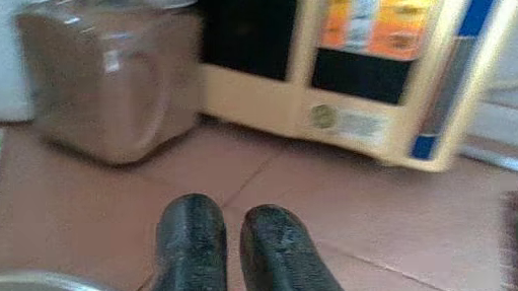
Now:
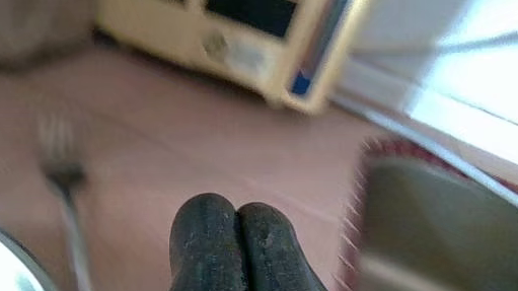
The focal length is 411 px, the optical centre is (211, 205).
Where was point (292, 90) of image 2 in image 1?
[413, 151]
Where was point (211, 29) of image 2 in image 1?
[317, 103]
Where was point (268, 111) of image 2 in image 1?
[386, 174]
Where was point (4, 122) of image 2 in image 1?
[129, 222]
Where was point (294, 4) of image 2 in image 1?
[408, 64]
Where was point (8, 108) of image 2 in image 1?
[131, 208]
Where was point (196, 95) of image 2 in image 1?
[307, 168]
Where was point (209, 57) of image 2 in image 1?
[316, 129]
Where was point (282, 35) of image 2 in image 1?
[396, 97]
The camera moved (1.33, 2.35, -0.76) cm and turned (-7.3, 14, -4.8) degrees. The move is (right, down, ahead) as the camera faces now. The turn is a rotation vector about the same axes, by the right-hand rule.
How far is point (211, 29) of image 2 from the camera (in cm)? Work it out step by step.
Same point in image 1: (317, 103)
Lens distortion: small
Corrected for the turn = (317, 103) rotated by (7.3, -14, 4.8) degrees = (227, 55)
Shift in y = 55 - 29 = 26 px
Pixels from centre = 55 - 205 = -150 px
Depth = (focal length * move down - pixels from centre * move ahead) / shift = (411 * 2.35 - (-150) * (-0.76)) / 26 = (965.85 - 114) / 26 = 851.85 / 26 = 32.8 cm
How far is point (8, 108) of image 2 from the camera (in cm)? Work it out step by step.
Same point in image 1: (131, 208)
Lens distortion: small
Corrected for the turn = (131, 208) rotated by (7.3, -14, 4.8) degrees = (20, 141)
Shift in y = 141 - 108 = 33 px
Pixels from centre = 141 - 205 = -64 px
Depth = (focal length * move down - pixels from centre * move ahead) / shift = (411 * 2.35 - (-64) * (-0.76)) / 33 = (965.85 - 48.64) / 33 = 917.21 / 33 = 27.8 cm
